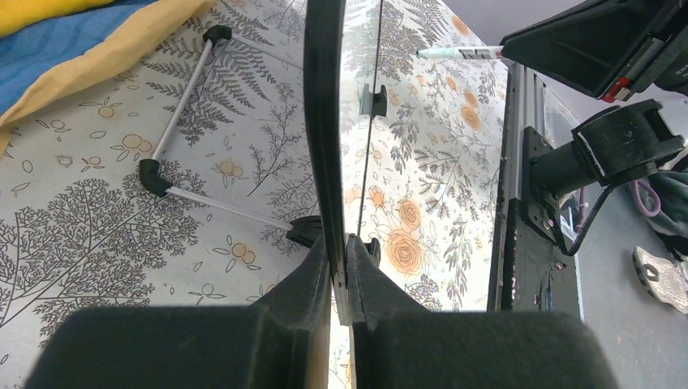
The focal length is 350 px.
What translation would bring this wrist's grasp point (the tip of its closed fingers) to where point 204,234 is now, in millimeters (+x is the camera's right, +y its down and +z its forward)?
(-87, 4, 71)

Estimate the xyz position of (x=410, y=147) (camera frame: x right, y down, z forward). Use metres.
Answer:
(0.070, -0.055, 0.375)

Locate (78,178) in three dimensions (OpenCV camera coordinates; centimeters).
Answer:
(-15.1, -1.1, 19.4)

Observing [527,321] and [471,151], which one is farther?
[471,151]

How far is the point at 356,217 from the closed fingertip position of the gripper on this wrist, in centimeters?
13.3

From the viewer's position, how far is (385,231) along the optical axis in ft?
1.003

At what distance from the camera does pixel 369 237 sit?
11.54 inches

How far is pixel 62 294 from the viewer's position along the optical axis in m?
0.170

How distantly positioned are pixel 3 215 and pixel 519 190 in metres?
0.491

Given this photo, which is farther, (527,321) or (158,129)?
(158,129)

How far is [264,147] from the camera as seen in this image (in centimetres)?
27.2

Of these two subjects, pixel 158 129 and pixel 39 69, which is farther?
pixel 158 129

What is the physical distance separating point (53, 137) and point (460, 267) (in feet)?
1.079

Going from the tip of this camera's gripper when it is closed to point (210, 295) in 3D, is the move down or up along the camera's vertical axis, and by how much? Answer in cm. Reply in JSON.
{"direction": "down", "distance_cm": 3.9}

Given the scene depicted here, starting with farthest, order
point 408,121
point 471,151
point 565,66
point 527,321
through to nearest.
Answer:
point 471,151
point 408,121
point 565,66
point 527,321

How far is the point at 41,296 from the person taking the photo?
6.55 inches

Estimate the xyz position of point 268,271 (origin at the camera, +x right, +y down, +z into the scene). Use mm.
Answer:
(-51, 49, 233)

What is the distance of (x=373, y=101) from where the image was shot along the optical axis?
34.0 centimetres

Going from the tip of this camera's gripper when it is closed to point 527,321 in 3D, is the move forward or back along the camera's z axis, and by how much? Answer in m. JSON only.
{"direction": "back", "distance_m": 0.116}

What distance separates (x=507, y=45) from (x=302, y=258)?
0.765 ft

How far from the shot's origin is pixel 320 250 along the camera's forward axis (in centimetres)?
11.9

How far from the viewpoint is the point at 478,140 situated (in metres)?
0.462

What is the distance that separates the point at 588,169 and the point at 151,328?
515 millimetres

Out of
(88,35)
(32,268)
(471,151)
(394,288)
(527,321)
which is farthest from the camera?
(471,151)

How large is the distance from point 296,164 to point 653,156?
390 mm

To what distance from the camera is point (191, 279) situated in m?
0.205

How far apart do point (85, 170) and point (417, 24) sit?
46.1 centimetres
